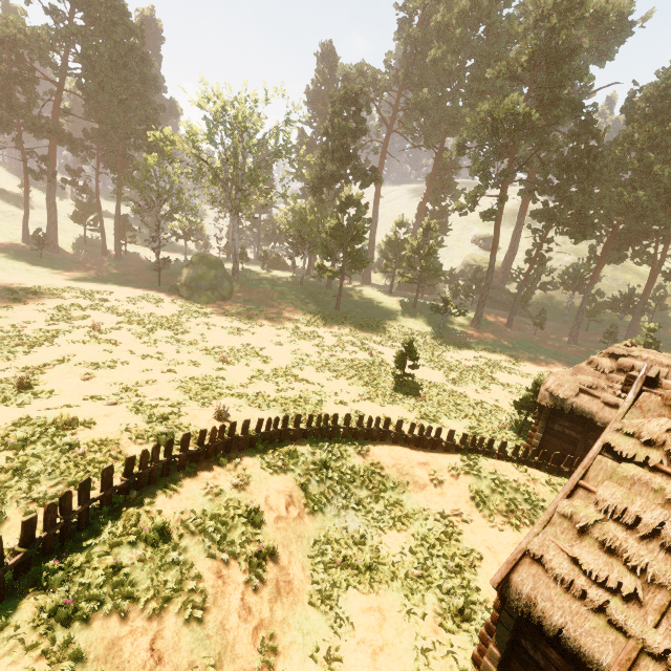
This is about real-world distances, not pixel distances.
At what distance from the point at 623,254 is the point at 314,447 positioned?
169ft

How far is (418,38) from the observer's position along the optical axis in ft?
155

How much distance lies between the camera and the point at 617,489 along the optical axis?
24.3 feet

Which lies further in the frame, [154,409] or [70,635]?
[154,409]

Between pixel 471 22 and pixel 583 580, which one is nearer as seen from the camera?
pixel 583 580

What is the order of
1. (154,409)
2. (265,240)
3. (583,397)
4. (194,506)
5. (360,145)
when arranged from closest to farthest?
(194,506) < (154,409) < (583,397) < (360,145) < (265,240)

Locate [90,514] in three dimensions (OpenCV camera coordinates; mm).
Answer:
(-6088, 4446, 8344)

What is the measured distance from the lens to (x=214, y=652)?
290 inches

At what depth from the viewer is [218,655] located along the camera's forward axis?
737cm

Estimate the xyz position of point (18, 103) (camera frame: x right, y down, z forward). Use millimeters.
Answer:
(-36897, -27017, 39031)

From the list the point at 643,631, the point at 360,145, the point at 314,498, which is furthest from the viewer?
the point at 360,145

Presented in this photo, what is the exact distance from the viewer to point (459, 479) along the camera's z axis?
583 inches

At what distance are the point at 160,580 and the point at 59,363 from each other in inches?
589

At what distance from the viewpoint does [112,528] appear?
8.12m

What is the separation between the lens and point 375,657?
843 cm

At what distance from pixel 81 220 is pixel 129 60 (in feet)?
77.0

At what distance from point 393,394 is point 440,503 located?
8.16 metres

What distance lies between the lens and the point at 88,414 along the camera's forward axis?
1197 cm

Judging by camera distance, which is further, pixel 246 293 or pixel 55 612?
pixel 246 293

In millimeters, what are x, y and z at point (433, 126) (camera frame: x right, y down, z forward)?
(14052, -29983, 48094)

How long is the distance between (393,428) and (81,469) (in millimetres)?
12886

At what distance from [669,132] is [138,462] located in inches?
2063

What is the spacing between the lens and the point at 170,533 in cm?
878
